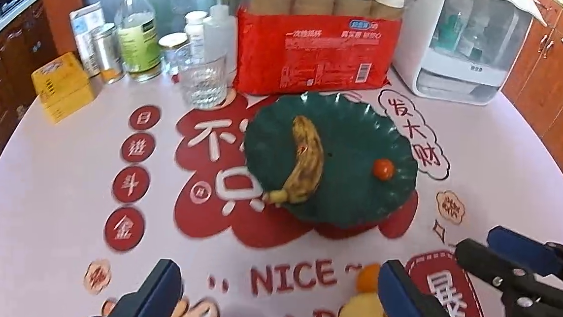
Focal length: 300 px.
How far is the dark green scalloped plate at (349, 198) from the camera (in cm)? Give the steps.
Real size ≈ 23.6 cm
Edge pixels: (244, 141), (416, 176)
Size in pixels = √((416 − 244)² + (176 − 141)²) = 176 px
Distance from the camera = focal length × real size / size in pixels = 300 × 23.6 / 176 = 40.2 cm
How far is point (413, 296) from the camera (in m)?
0.087
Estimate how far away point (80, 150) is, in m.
0.400
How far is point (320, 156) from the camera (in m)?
0.368
